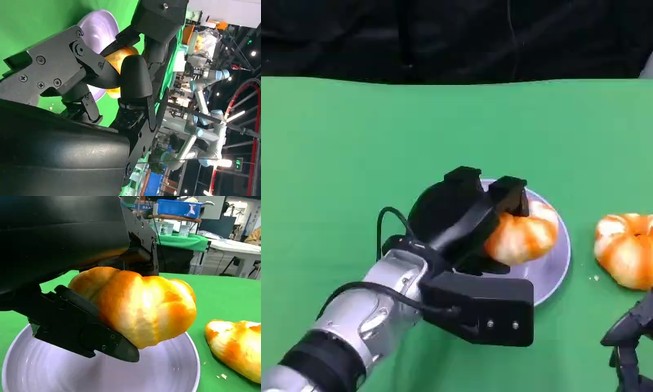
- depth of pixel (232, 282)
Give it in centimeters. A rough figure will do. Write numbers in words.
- forty-nine centimetres
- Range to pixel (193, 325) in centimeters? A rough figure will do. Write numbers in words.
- twenty-six centimetres
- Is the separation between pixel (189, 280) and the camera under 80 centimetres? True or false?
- true
